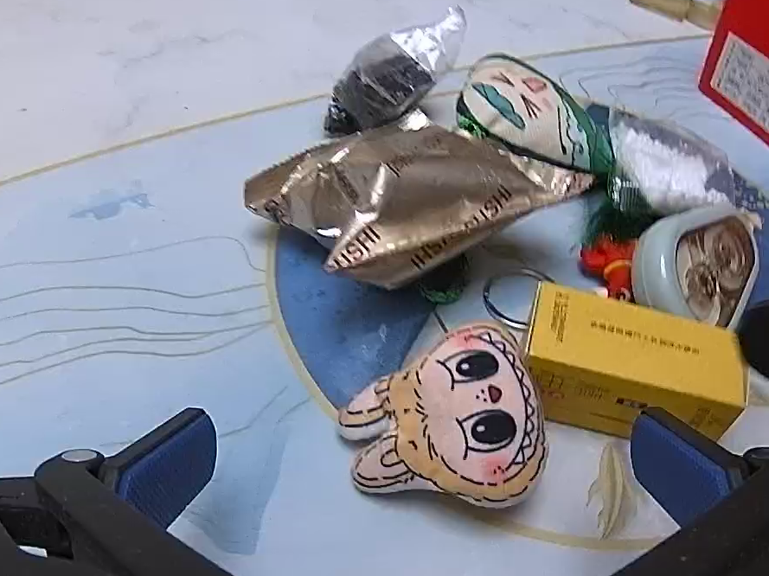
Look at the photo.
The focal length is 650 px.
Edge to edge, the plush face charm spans 1.7 inches.
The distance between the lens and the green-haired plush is 10.2 inches.
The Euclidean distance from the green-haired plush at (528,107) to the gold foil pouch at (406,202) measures 3.3 inches.
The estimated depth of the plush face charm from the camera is 6.4 inches.
